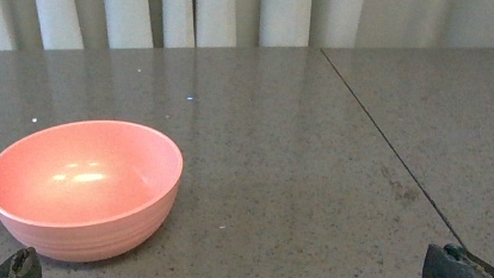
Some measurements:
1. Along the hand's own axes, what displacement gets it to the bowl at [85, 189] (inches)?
left by 3.4 inches, then down by 6.1 inches, then forward by 9.8 inches
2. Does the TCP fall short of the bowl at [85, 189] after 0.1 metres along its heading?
yes
